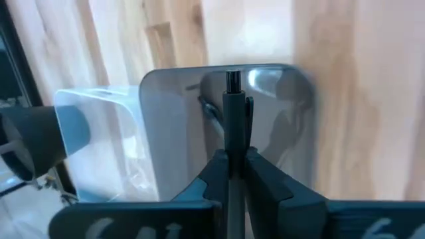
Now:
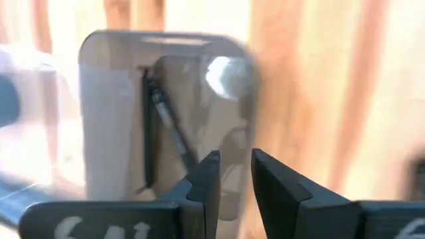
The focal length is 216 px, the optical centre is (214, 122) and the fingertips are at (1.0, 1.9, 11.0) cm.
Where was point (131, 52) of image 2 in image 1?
[179, 78]
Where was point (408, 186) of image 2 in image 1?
out of view
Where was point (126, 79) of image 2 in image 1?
[179, 99]
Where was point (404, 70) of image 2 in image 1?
out of view
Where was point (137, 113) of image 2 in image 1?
[191, 126]
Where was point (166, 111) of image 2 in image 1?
[219, 122]
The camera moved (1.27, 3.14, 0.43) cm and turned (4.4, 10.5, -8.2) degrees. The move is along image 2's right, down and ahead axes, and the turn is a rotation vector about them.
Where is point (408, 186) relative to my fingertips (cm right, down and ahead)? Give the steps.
In image 1: out of view, so can't triangulate
Depth by eye ≈ 18.3 cm
Right of the camera ≈ 16.7 cm
Down from the camera ≈ 5.5 cm
Offset = (right, down, depth) − fingertips = (16.7, 5.5, 18.3) − (1.0, 1.9, 11.0) = (15.7, 3.6, 7.3) cm
Would the fingertips close on that exact spot? no
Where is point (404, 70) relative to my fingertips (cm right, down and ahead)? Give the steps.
In image 1: out of view, so can't triangulate
Depth by eye ≈ 16.9 cm
Right of the camera ≈ 15.1 cm
Down from the camera ≈ -4.1 cm
Offset = (right, down, depth) − fingertips = (15.1, -4.1, 16.9) − (1.0, 1.9, 11.0) = (14.1, -6.0, 5.9) cm
Would the fingertips close on that exact spot? no
